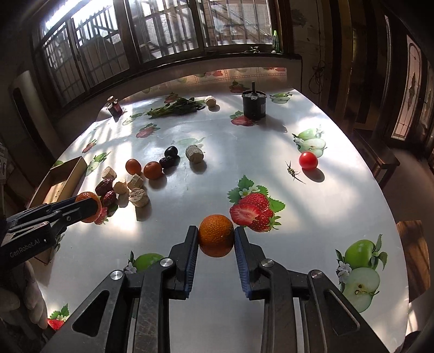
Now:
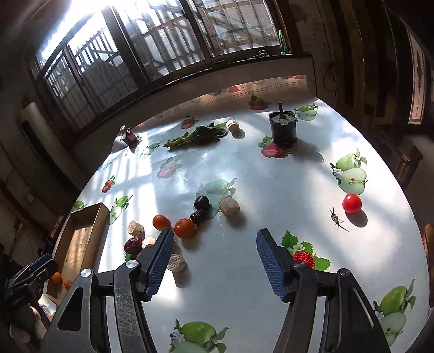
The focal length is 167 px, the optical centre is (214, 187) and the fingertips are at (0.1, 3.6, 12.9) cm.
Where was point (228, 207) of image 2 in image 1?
[193, 152]
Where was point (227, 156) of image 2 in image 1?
[201, 123]
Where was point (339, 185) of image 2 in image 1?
[298, 149]
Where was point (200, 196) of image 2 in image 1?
[171, 146]
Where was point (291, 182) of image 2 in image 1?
[254, 143]
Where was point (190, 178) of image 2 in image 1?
[165, 138]
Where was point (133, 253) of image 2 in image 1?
[103, 193]
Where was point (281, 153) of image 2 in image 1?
[249, 123]
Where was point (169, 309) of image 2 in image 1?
[125, 242]
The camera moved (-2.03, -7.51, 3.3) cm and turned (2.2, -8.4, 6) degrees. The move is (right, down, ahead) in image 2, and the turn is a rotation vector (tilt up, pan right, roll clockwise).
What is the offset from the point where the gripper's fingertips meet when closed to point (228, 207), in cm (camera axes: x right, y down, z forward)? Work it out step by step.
In image 1: (193, 152)
Lens distortion: small
Without the rotation = (193, 152) rotated by (-2.2, 8.4, -6) degrees = (214, 160)
Shift in y = 160 - 207 = -47 px
Pixels from centre = 160 - 187 = -27 px
Depth = (focal length × move down - pixels from centre × move ahead) / shift = (167 × (-7.51) - (-27) × 3.3) / (-47) = (-1254.17 - (-89.1)) / (-47) = -1165.07 / (-47) = 24.8 cm
Right of the camera = (x - centre x) × depth / focal length = (228 - 214) × 24.8 / 167 = 2.1 cm
Down from the camera = (y - centre y) × depth / focal length = (207 - 187) × 24.8 / 167 = 3.0 cm
Offset = (right, down, depth) - fingertips = (2.1, 3.0, 24.8) - (0.1, 3.6, 12.9) = (2.0, -0.6, 11.9) cm
Is that point where the fingertips would close? no
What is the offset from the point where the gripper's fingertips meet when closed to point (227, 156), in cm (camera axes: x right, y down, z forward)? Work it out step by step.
In image 1: (201, 123)
Lens distortion: too large to triangulate
Depth ≈ 37.0 cm
Right of the camera ≈ 3.0 cm
Down from the camera ≈ -7.1 cm
Offset = (right, down, depth) - fingertips = (3.0, -7.1, 37.0) - (0.1, 3.6, 12.9) = (2.9, -10.7, 24.1) cm
Is that point where the fingertips would close? no
